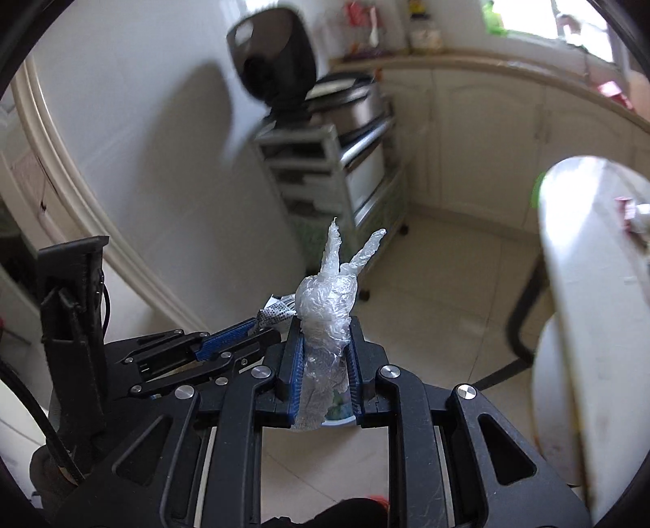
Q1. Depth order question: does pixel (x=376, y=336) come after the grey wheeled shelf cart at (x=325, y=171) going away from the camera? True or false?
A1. True.

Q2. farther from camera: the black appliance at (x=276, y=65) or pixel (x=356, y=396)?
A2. The black appliance at (x=276, y=65).

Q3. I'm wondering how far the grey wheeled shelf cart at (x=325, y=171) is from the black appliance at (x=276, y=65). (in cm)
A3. 31.1 cm.

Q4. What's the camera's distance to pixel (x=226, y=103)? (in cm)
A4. 58.3 cm.

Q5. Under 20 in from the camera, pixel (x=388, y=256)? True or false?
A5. False.

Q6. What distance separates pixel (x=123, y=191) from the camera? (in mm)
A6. 457 mm.

